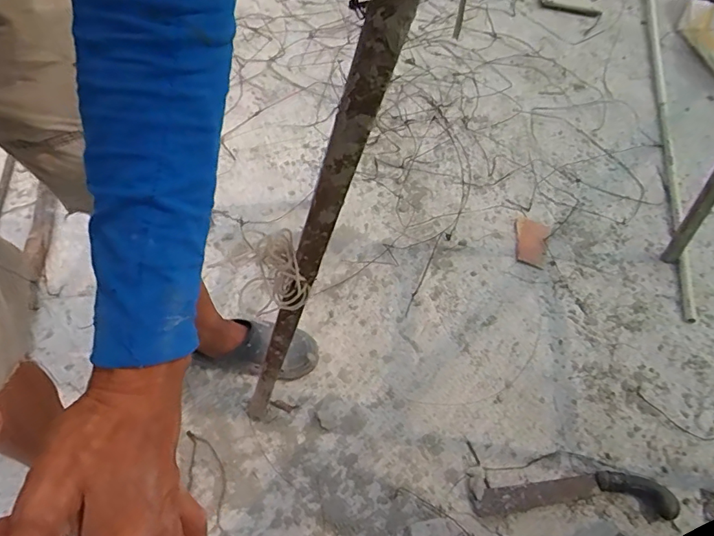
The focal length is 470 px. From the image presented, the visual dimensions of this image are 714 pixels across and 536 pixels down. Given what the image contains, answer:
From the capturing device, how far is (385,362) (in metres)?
0.974

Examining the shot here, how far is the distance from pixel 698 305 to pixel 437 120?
842mm

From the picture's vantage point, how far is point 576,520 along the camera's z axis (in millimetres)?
821

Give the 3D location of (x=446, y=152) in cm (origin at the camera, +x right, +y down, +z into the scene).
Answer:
(25.9, -33.1, 133.5)

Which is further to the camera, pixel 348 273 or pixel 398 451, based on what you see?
pixel 348 273

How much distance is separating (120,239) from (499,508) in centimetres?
81.7

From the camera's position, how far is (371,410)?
2.989 ft

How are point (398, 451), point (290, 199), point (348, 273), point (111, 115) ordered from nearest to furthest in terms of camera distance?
point (111, 115) → point (398, 451) → point (348, 273) → point (290, 199)

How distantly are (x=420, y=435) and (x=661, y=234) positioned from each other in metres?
0.858

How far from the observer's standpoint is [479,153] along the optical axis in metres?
1.337

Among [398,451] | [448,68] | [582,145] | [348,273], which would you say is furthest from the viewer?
[448,68]

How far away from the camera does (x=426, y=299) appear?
3.472 feet

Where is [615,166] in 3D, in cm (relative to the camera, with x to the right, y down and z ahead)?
(77.5, -30.3, 138.0)

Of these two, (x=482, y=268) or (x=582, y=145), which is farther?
(x=582, y=145)

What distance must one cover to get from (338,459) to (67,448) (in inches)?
27.05

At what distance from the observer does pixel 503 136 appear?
54.53 inches

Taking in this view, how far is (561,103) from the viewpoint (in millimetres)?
1482

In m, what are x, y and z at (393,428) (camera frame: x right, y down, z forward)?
(0.070, 0.310, 0.893)

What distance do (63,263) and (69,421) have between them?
0.970 meters

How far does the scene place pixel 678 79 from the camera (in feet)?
4.925

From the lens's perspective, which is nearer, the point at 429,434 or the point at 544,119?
the point at 429,434

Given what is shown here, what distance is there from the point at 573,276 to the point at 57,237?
48.16 inches

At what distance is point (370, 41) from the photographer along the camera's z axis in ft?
1.076
